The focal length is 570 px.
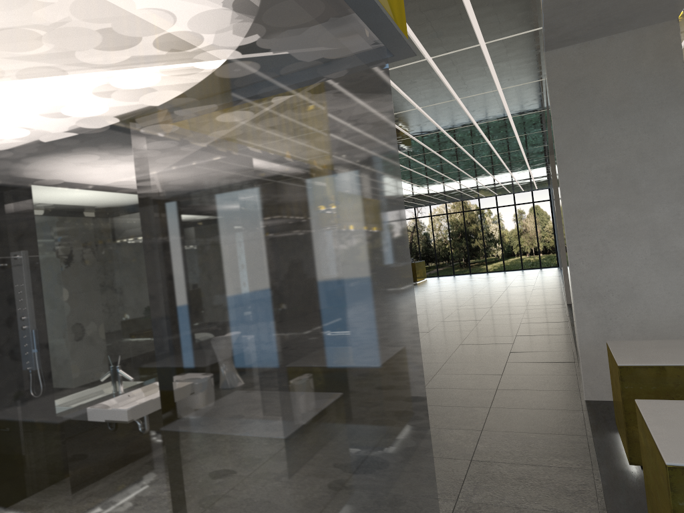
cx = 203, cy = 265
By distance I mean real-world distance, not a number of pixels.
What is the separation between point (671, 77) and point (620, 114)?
2.37 ft

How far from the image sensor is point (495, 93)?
42.7 feet

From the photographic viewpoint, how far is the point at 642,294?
827cm

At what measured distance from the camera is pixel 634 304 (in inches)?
328

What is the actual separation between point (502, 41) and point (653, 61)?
2.24 metres

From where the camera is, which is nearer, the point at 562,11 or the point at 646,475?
the point at 646,475

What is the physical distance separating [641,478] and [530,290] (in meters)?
23.9

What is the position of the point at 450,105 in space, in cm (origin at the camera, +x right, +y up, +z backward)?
(594, 384, -1368)

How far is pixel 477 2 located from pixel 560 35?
1.30m

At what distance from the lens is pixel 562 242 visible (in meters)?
20.4

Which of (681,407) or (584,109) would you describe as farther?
(584,109)

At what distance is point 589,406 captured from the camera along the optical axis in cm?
837

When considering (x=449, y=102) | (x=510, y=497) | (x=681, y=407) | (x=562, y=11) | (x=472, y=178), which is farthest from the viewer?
(x=472, y=178)

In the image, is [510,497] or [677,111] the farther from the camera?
[677,111]

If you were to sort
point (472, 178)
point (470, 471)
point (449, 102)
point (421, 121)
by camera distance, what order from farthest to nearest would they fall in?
point (472, 178) > point (421, 121) > point (449, 102) > point (470, 471)

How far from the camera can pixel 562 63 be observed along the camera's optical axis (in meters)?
8.63

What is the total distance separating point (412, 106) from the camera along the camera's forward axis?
13416 millimetres

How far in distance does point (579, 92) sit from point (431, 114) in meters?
6.03

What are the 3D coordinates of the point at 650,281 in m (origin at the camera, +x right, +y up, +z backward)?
(6.45, -0.24, -8.21)

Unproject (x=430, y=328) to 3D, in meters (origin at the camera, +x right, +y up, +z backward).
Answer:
(7.17, -2.00, -18.02)

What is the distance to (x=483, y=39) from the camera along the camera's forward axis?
9462mm

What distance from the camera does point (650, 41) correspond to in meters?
8.08

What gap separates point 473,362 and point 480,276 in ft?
107
